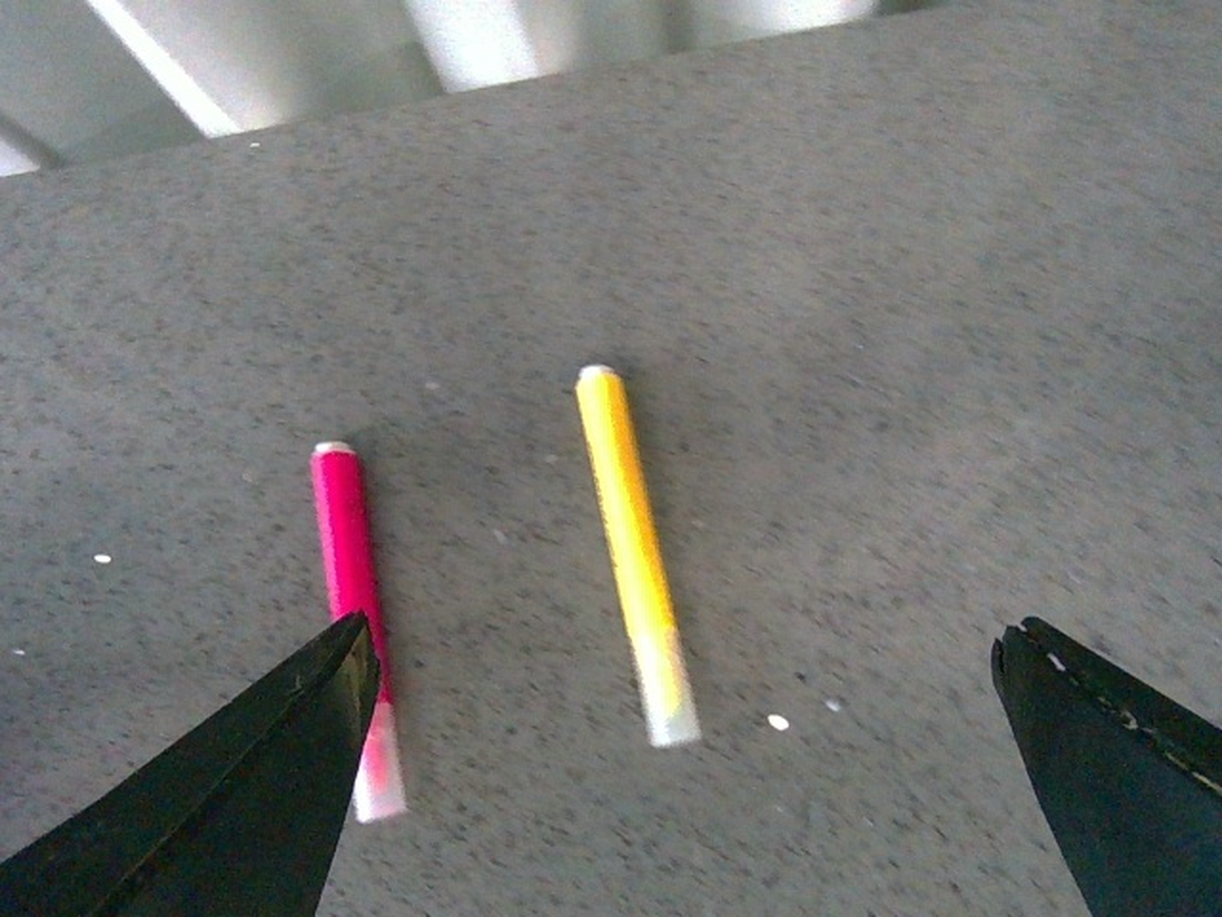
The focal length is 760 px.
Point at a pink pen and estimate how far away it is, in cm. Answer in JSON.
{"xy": [333, 463], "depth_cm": 28.3}
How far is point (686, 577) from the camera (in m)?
0.264
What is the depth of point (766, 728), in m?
0.246
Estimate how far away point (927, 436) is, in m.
0.266
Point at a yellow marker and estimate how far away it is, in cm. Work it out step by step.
Pixel: (669, 702)
Edges: (595, 365), (676, 744)
Span in pixels = √((676 − 595)² + (744 − 365)²) = 388 px
Actual span ≈ 13.4 cm
Distance from the camera = focal length × actual span ÷ span in pixels = 760 × 13.4 ÷ 388 = 26.2 cm
